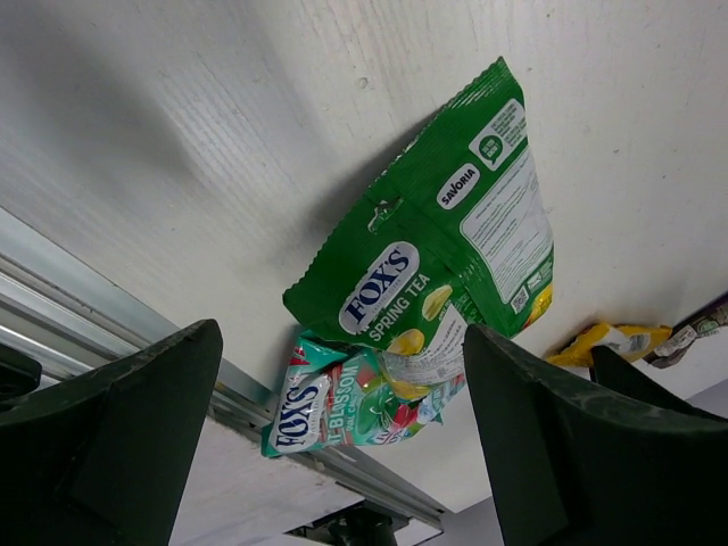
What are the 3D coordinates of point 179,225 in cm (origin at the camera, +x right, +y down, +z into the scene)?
(-7.2, -2.1, 18.2)

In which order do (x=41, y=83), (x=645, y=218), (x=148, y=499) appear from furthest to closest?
(x=645, y=218), (x=41, y=83), (x=148, y=499)

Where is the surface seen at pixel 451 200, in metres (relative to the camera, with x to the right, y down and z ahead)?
(0.039, -0.031, 0.183)

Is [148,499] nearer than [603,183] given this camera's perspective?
Yes

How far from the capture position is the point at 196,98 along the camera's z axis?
149 mm

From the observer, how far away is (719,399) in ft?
2.433

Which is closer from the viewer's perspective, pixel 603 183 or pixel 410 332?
pixel 410 332

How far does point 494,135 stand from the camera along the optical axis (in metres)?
0.185

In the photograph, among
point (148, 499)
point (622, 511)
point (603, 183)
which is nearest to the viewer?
point (622, 511)

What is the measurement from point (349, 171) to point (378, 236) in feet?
0.102

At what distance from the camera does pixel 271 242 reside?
0.670 feet

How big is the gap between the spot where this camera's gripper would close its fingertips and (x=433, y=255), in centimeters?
5.6

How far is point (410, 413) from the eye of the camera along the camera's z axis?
0.318 m

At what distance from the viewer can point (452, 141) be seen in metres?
0.184

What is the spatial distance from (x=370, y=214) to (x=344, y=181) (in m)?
0.020

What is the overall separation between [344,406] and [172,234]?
0.537 ft

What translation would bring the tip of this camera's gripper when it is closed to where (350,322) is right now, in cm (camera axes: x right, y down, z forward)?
(0.4, 0.2, 3.5)

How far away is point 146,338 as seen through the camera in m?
0.226

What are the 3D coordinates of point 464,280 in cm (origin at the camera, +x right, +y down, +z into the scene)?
(4.6, 0.1, 18.7)

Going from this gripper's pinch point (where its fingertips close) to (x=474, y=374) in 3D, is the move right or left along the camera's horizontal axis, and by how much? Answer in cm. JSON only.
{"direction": "right", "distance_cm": 4.1}

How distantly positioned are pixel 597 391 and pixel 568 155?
17.6 cm

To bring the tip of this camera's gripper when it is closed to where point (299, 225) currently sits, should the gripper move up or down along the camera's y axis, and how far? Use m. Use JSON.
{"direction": "up", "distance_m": 0.040}

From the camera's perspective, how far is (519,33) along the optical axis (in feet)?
0.559

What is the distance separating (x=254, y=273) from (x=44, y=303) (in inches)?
3.53

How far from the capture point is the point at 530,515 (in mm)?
90

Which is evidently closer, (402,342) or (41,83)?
(41,83)
